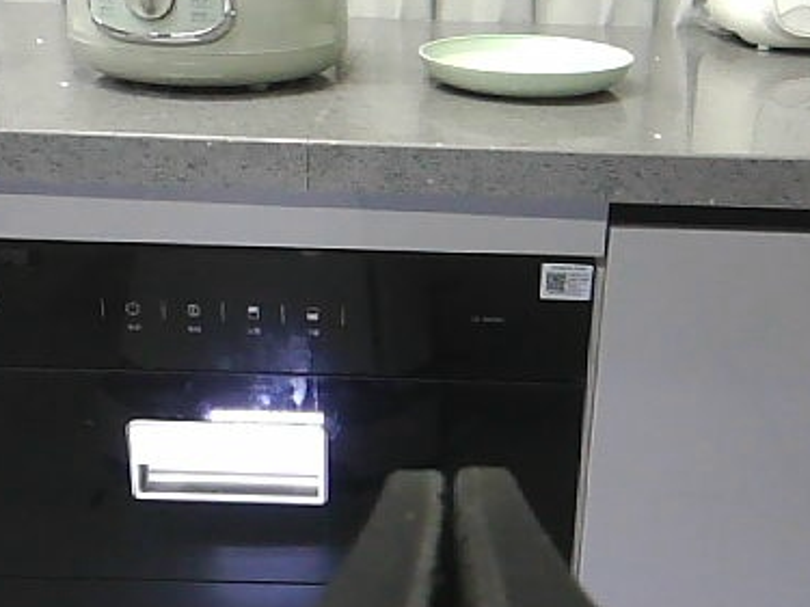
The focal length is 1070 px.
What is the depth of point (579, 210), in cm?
81.5
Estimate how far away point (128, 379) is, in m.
0.880
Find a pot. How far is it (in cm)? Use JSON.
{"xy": [173, 3], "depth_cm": 85.7}
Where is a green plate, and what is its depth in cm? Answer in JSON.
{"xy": [551, 55], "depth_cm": 106.1}
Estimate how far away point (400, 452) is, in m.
0.903
